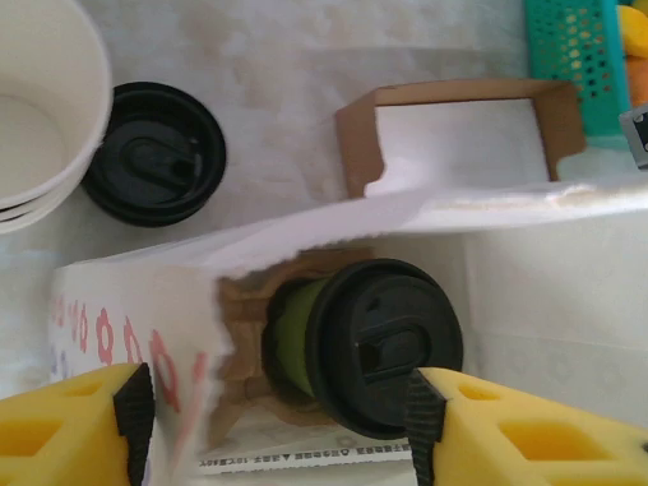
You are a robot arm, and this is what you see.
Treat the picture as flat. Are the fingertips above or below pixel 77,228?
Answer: Below
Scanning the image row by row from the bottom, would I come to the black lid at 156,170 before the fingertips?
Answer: No
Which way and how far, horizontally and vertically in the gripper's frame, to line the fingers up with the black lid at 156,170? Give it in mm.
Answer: Left: 77 mm, then down: 44 mm
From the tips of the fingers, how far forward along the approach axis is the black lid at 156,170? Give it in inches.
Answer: 8.6 in
